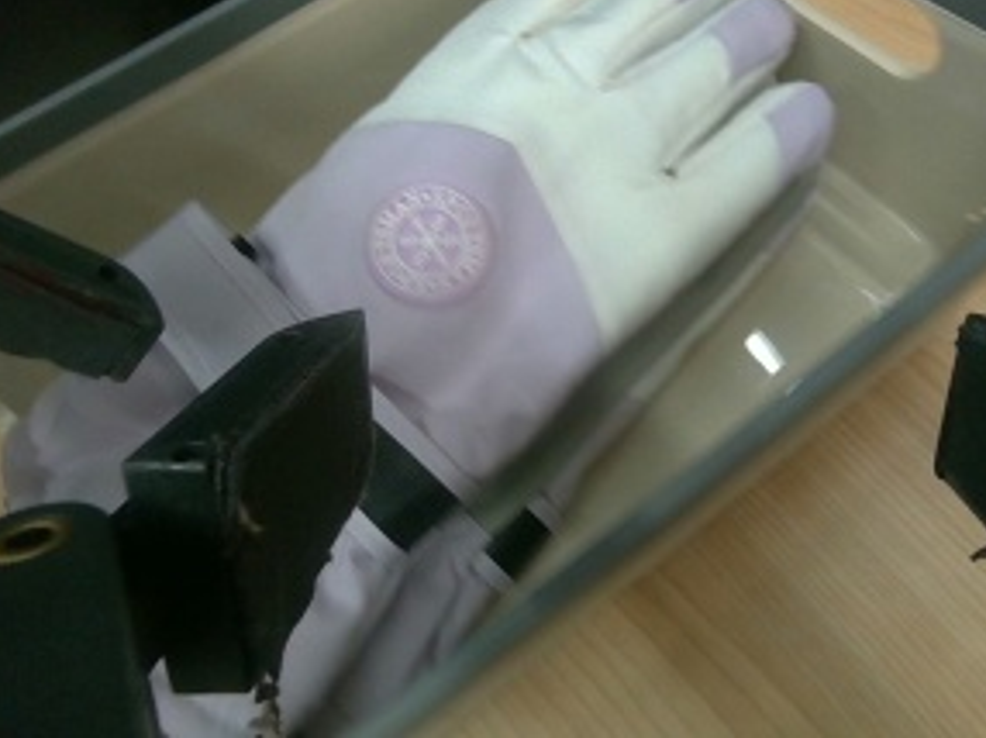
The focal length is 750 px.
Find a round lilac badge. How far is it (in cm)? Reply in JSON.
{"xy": [432, 246], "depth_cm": 17.7}
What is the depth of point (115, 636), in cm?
5.0
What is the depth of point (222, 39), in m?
0.220
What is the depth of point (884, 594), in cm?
20.0
